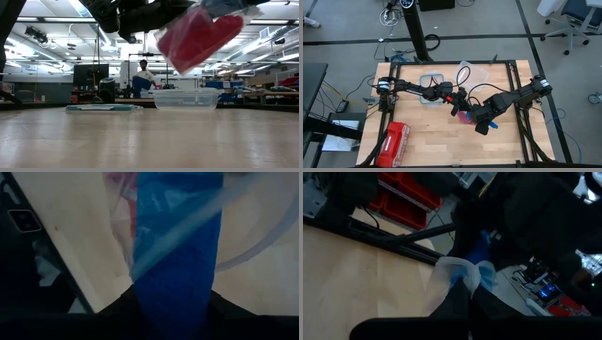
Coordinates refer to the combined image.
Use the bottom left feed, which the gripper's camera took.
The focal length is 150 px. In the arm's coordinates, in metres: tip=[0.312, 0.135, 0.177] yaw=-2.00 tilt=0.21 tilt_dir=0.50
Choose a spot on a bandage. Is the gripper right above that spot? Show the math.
Bandage: pixel (180, 265)
Going straight down, the gripper lands at: (165, 282)
Error right in the picture ~ 0.008 m
Error up in the picture ~ 0.023 m
Picture right, in the arm's axes = (cos(yaw), sin(yaw)) = (cos(-2.00), sin(-2.00)) = (-0.416, -0.909)
Picture up, in the arm's axes = (-sin(yaw), cos(yaw)) = (0.909, -0.416)
Move = error right * picture right + error up * picture up = 0.008 * (-0.416, -0.909) + 0.023 * (0.909, -0.416) = (0.018, -0.017) m
Target = tip + move = (0.312, 0.135) + (0.018, -0.017) = (0.330, 0.118) m
Length of the move = sqrt(0.018**2 + (-0.017)**2) = 0.025 m
Lined up (within 0.02 m)? 0.025 >= 0.02, so no
